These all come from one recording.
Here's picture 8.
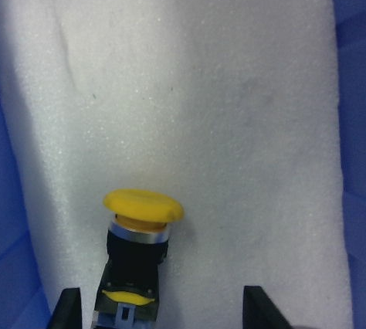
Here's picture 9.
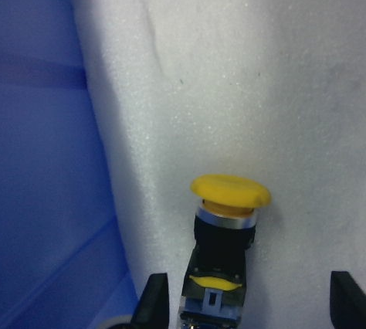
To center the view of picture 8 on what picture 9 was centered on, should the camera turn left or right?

left

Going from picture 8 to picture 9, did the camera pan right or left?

left

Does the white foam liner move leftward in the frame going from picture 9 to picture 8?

yes

